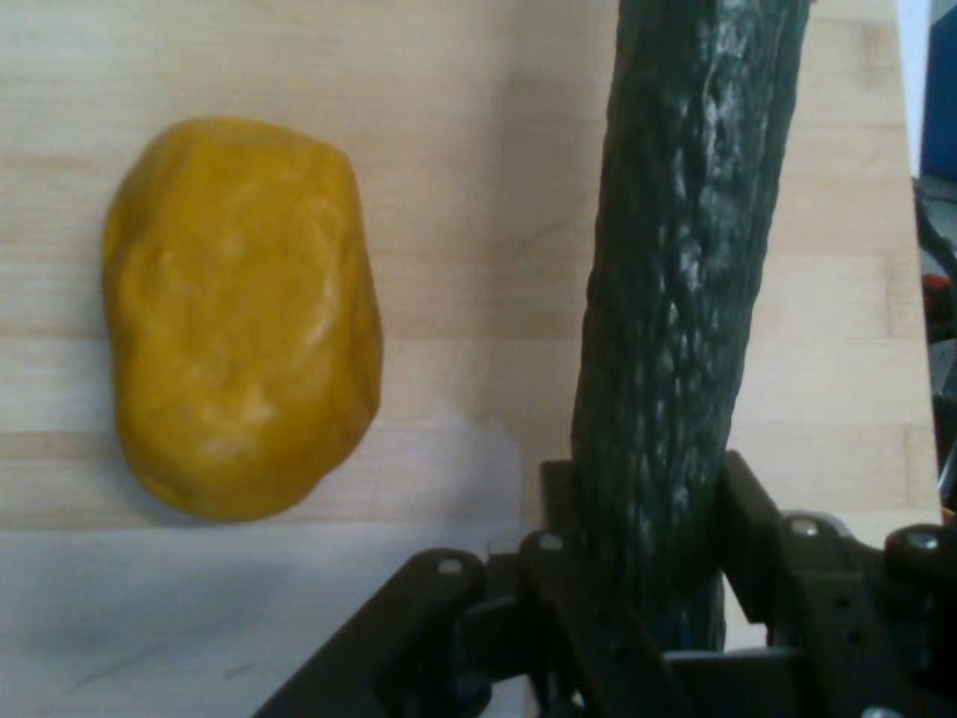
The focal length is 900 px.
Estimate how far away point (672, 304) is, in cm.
15.3
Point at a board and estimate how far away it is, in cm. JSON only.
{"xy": [464, 180], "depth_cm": 24.9}
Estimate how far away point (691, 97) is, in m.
0.148
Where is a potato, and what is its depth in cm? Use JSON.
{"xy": [242, 319], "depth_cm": 18.7}
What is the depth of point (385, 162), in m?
0.247
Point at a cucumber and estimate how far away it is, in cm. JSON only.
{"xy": [691, 286], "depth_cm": 15.3}
